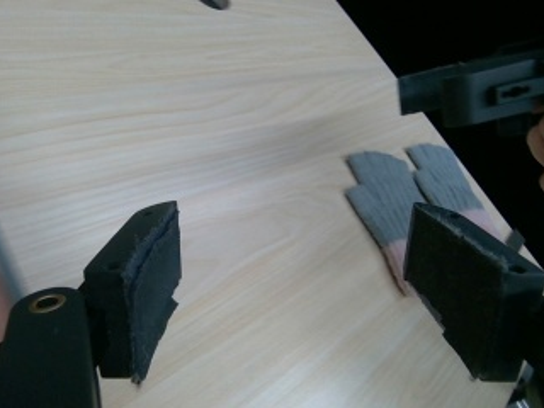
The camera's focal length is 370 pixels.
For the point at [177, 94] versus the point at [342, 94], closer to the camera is the point at [177, 94].
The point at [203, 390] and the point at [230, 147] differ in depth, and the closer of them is the point at [203, 390].
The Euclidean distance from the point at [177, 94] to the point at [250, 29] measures 15.9 cm.
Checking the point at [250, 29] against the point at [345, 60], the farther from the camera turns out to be the point at [345, 60].
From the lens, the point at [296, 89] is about 41.0 cm away.
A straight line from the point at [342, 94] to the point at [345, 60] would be 7.4 cm long.
